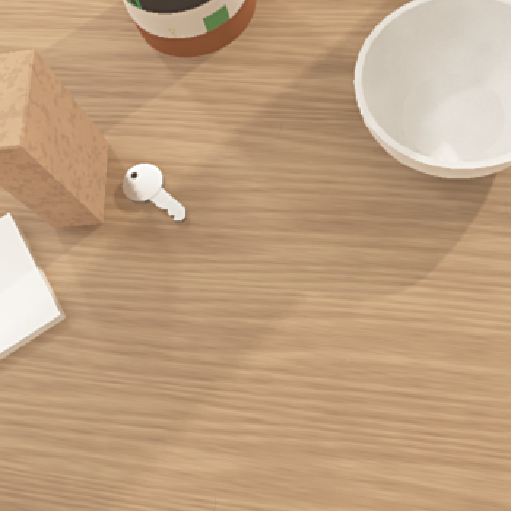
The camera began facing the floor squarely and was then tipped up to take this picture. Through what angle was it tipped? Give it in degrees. 24
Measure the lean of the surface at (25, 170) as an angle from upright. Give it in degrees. 0
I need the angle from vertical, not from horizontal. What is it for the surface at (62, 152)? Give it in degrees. 0
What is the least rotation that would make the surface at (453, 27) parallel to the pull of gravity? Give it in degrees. 26
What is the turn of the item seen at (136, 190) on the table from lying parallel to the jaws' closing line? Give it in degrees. 34
